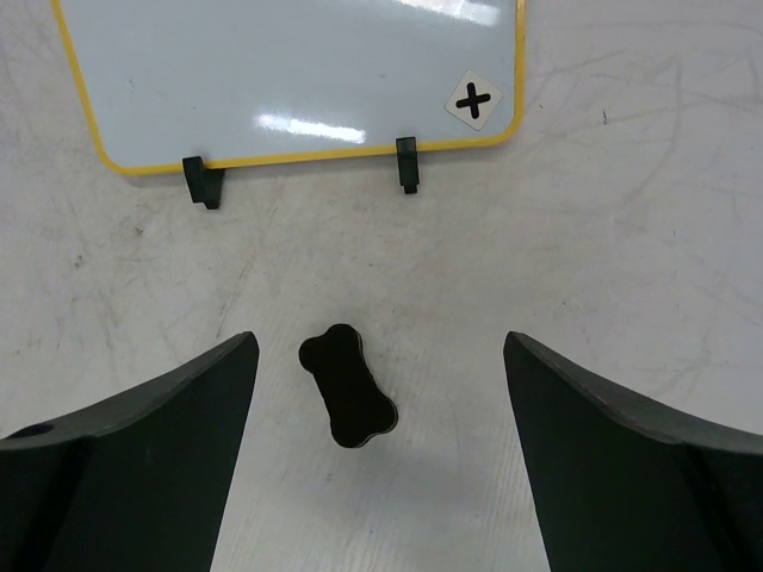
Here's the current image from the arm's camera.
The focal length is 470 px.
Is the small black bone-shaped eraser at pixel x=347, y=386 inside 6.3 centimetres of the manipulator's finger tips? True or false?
False.
